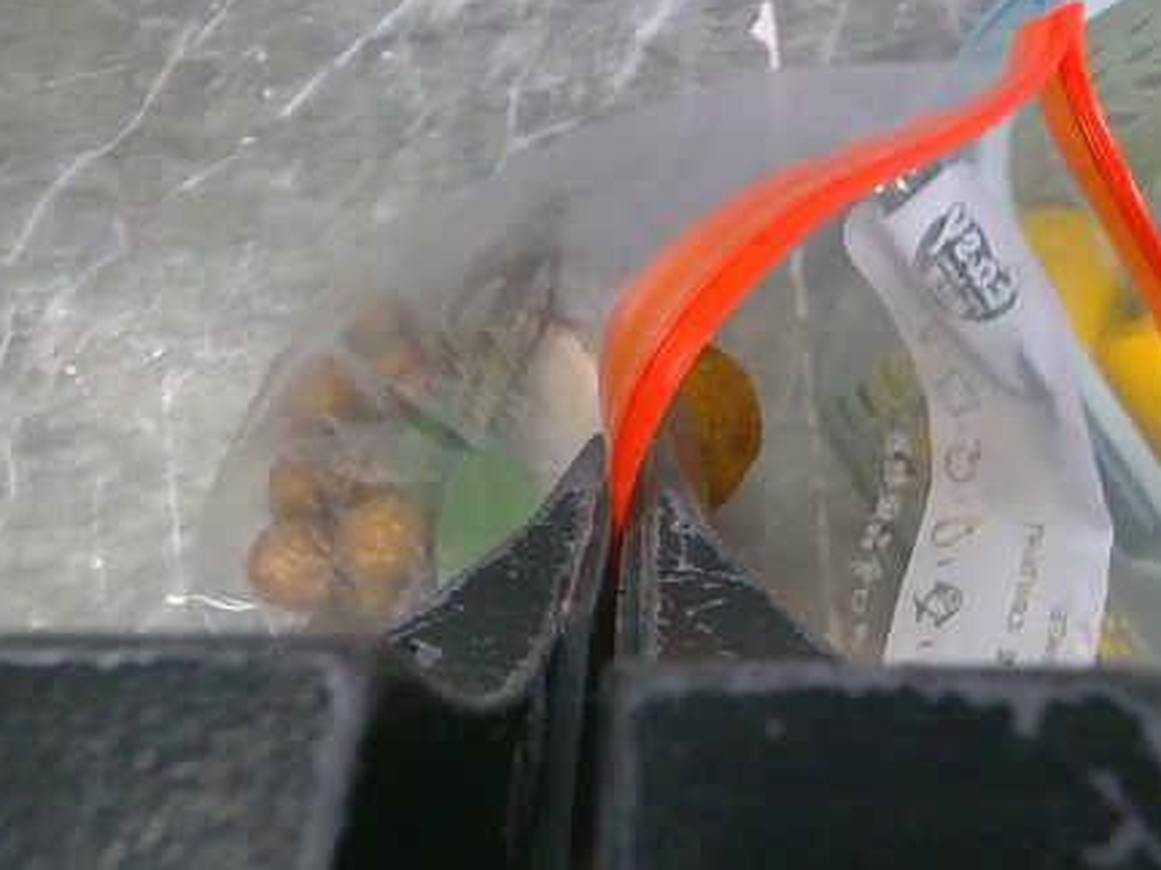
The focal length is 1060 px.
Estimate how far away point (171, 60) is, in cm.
38.2
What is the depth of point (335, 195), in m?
0.380
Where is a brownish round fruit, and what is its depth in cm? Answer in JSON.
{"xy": [292, 575], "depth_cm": 32.2}
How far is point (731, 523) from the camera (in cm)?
37.4
